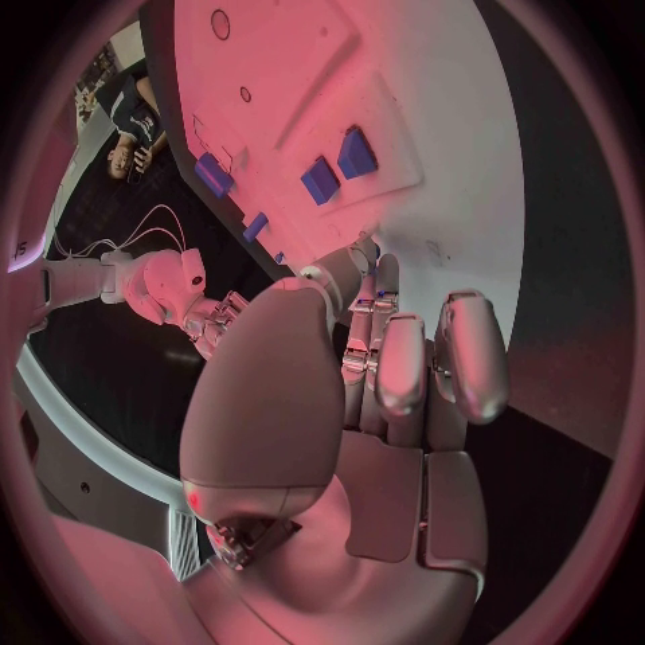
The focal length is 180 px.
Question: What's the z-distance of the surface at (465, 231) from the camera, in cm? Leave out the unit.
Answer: 8.5

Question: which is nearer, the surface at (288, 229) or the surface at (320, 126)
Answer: surface at (320, 126)

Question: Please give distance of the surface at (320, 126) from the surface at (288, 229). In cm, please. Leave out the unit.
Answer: 15.5

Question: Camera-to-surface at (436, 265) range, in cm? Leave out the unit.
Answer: 12.0

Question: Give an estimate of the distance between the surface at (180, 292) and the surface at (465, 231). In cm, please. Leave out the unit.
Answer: 37.0

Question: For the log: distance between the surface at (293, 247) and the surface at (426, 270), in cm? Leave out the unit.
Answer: 20.1

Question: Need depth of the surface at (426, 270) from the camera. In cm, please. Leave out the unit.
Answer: 13.1

